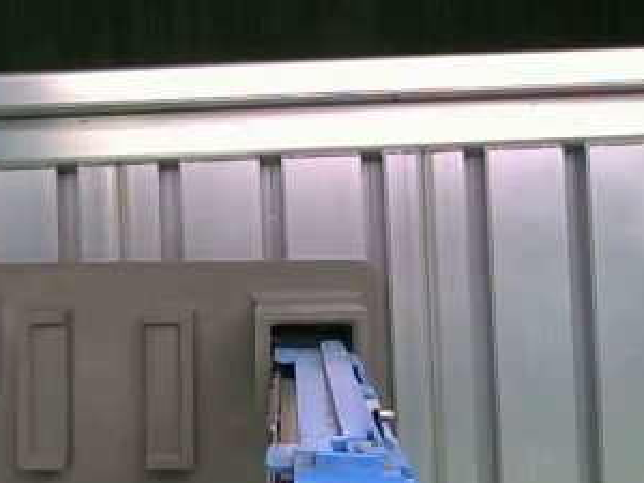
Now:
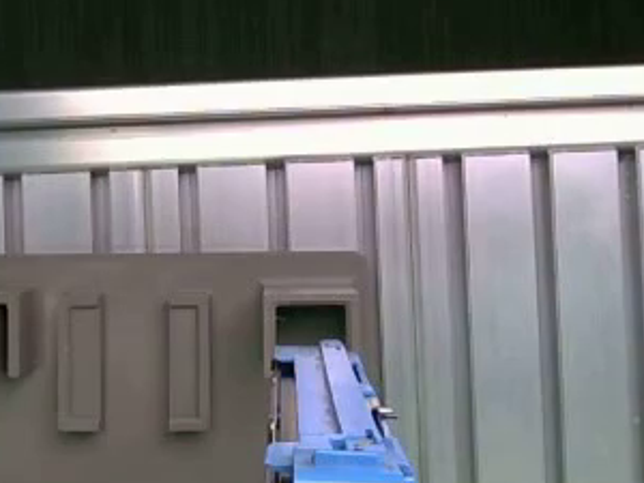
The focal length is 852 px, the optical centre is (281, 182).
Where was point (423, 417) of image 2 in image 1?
[441, 440]
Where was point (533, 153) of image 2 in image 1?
[567, 147]
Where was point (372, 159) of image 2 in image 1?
[382, 154]
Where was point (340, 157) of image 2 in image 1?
[345, 151]
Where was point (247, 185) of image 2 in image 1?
[238, 184]
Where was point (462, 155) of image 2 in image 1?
[486, 149]
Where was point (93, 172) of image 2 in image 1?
[60, 169]
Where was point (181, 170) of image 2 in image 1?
[161, 166]
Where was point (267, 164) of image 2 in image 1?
[260, 159]
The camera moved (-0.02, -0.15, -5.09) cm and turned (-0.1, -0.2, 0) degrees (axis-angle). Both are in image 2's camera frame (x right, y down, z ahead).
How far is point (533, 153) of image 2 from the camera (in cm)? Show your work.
Same point in image 1: (567, 147)
Lens distortion: small
With the camera's turn undone = (567, 147) rotated by (0.1, 0.2, 0) degrees = (570, 145)
Disparity in x = 570 − 533 = 37 px
Pixels from centre = 570 − 281 = 289 px
Depth = (focal length × move right − pixels from centre × move ahead) / disparity = (852 × (-0.02) − 289 × (-5.09)) / 37 = (-17.04 − (-1471.01)) / 37 = 1453.97 / 37 = 39.3 cm
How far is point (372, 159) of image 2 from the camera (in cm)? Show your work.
Same point in image 1: (382, 154)
Lens distortion: small
With the camera's turn undone = (382, 154) rotated by (0.1, 0.2, 0) degrees = (385, 152)
Disparity in x = 385 − 372 = 13 px
Pixels from centre = 385 − 281 = 104 px
Depth = (focal length × move right − pixels from centre × move ahead) / disparity = (852 × (-0.02) − 104 × (-5.09)) / 13 = (-17.04 − (-529.36)) / 13 = 512.32 / 13 = 39.4 cm
